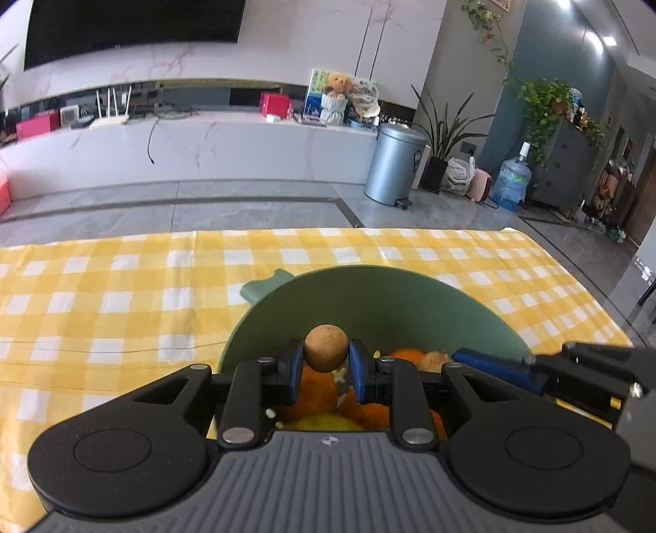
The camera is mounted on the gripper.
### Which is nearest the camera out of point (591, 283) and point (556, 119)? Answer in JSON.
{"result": "point (591, 283)"}

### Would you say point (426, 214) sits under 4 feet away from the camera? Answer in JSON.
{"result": false}

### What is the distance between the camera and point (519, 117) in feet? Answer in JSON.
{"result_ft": 6.5}

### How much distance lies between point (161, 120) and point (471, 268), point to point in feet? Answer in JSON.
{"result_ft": 4.5}

